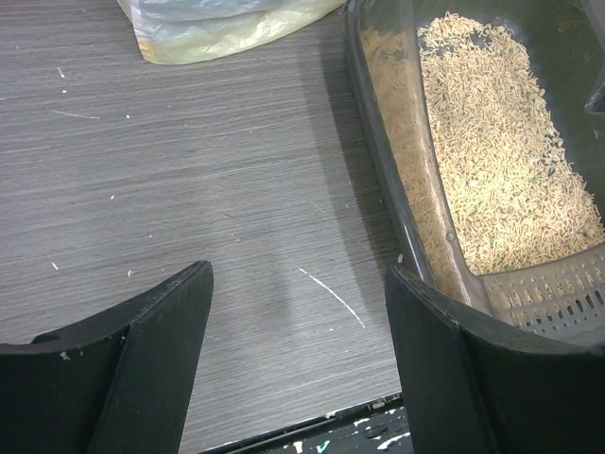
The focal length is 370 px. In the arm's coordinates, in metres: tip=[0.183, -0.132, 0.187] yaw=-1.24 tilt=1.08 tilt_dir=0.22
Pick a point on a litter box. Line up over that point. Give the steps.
Litter box: at (553, 300)
Going straight down, the gripper lands at: (258, 285)
Error right in the picture ≈ 0.223 m
Error up in the picture ≈ -0.012 m
Picture right, in the arm's axes = (cos(yaw), sin(yaw)) = (cos(-1.24), sin(-1.24)) = (0.325, -0.946)
Picture up, in the arm's axes = (-sin(yaw), cos(yaw)) = (0.946, 0.325)
Move = error right · picture right + error up · picture up = 0.223 · (0.325, -0.946) + (-0.012) · (0.946, 0.325) = (0.061, -0.215) m
New position = tip + move = (0.183, -0.132) + (0.061, -0.215) = (0.244, -0.347) m
Distance to move = √(0.061² + (-0.215)²) = 0.223 m
Lined up before moving (within 0.02 m)? 0.223 ≥ 0.02, so no
